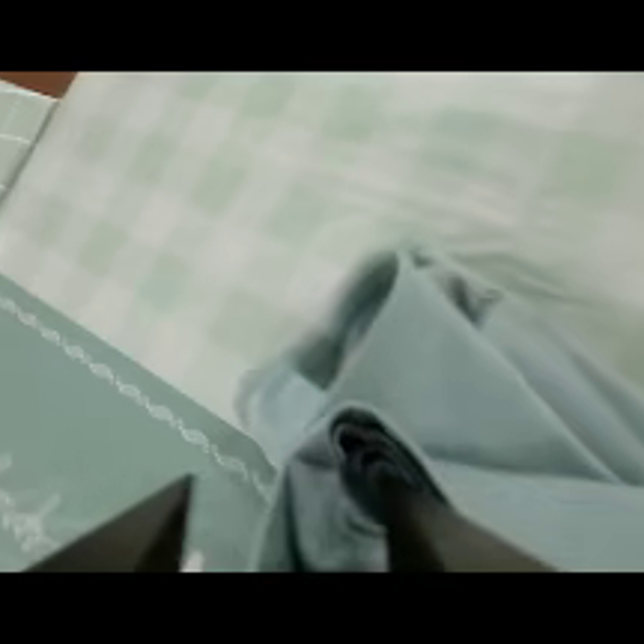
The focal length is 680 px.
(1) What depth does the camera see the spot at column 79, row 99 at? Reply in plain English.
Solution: Looking through the camera, the spot at column 79, row 99 is about 0.612 m away.
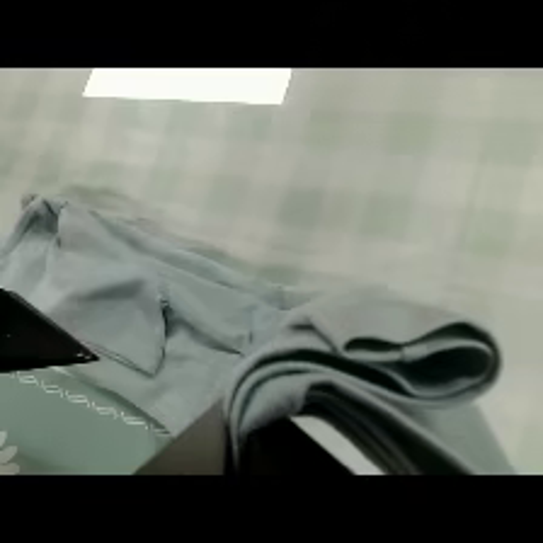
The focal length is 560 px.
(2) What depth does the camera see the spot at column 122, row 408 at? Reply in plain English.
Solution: Looking through the camera, the spot at column 122, row 408 is about 0.484 m away.
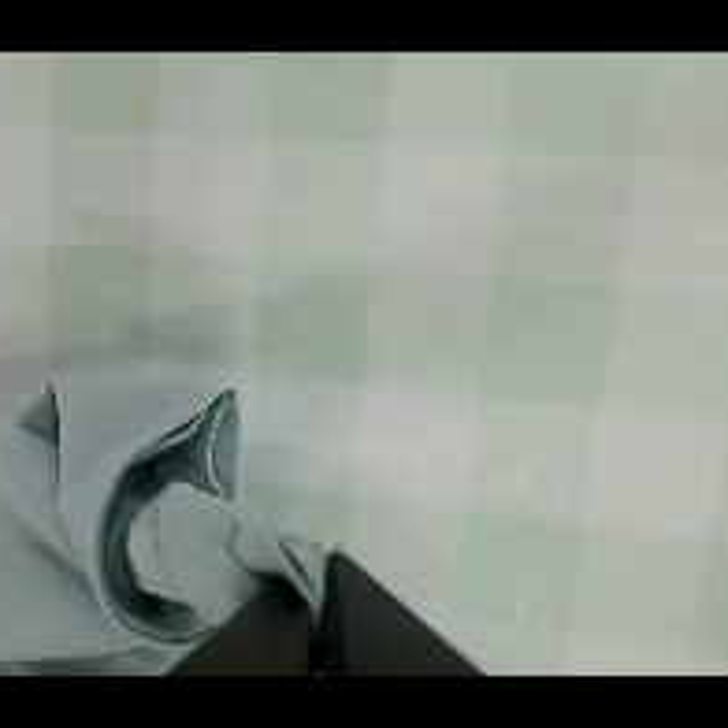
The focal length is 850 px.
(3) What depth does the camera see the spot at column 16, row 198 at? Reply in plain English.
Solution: Looking through the camera, the spot at column 16, row 198 is about 0.300 m away.
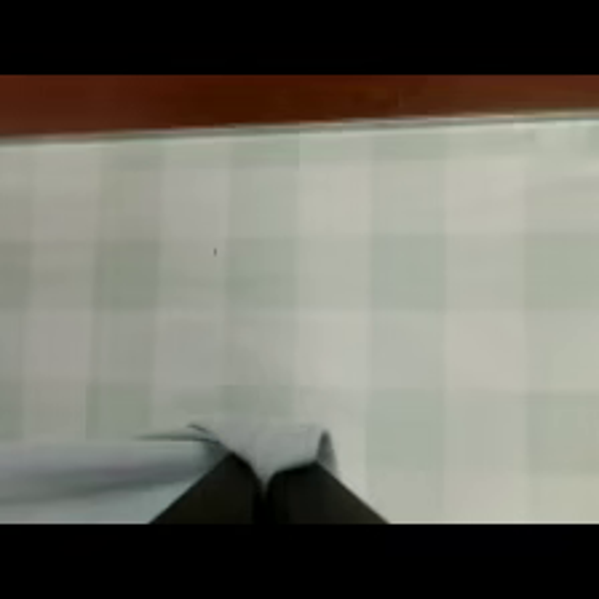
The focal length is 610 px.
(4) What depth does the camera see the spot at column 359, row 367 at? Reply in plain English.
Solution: Looking through the camera, the spot at column 359, row 367 is about 0.317 m away.
